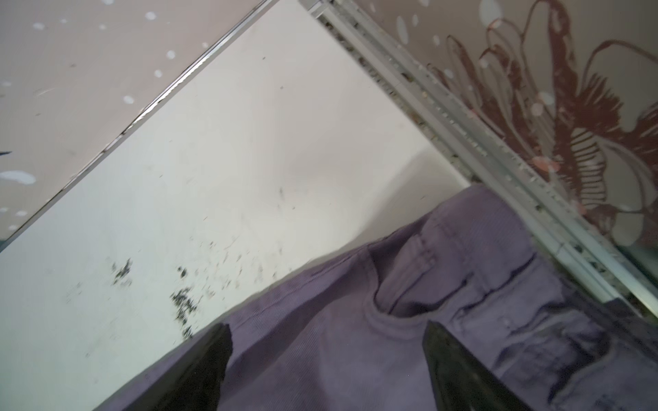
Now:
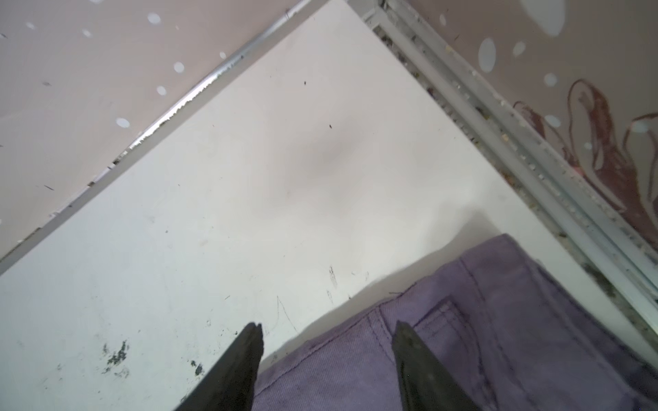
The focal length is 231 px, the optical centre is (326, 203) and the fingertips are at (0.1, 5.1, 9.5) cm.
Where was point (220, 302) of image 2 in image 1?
[200, 222]
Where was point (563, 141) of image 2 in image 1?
[459, 89]
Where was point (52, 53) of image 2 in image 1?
[78, 42]
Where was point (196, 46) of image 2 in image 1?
[184, 37]
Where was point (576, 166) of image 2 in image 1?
[472, 108]
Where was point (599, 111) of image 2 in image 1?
[464, 57]
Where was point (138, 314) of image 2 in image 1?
[139, 238]
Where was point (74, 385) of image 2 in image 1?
[90, 295]
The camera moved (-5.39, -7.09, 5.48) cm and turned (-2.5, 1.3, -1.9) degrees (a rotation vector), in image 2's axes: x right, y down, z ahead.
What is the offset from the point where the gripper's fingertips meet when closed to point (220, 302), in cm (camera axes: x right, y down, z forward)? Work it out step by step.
Same point in image 1: (200, 222)
Lens distortion: small
Corrected for the turn = (200, 222) rotated by (2.5, -1.3, 1.9) degrees = (193, 208)
Shift in y = 208 - 302 = -94 px
Pixels from centre = 208 - 203 = 5 px
Depth = (focal length · move down - pixels from centre · move ahead) / shift = (231 · (-7.09) - 5 · 5.48) / (-94) = (-1637.79 - 27.4) / (-94) = -1665.19 / (-94) = 17.7 cm
Right of the camera ≈ -8.2 cm
Down from the camera ≈ 7.1 cm
From the fingertips = (right, down, depth) - fingertips = (-8.2, 7.1, 17.7) - (0.1, 5.1, 9.5) = (-8.3, 2.0, 8.2) cm
Would closing now pinch that exact spot? no
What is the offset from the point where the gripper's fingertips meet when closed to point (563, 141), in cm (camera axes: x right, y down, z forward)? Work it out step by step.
Same point in image 1: (459, 89)
Lens distortion: small
Corrected for the turn = (459, 89) rotated by (2.5, -1.3, 1.9) degrees = (459, 82)
Shift in x = 459 - 563 = -104 px
Pixels from centre = 459 - 326 = 133 px
Depth = (focal length · move right - pixels from centre · move ahead) / shift = (231 · (-5.39) - 133 · 5.48) / (-104) = (-1245.09 - 728.84) / (-104) = -1973.93 / (-104) = 19.0 cm
Right of the camera ≈ 19.5 cm
Down from the camera ≈ -4.8 cm
From the fingertips = (right, down, depth) - fingertips = (19.5, -4.8, 19.0) - (0.1, 5.1, 9.5) = (19.4, -9.9, 9.5) cm
Would closing now pinch that exact spot? no
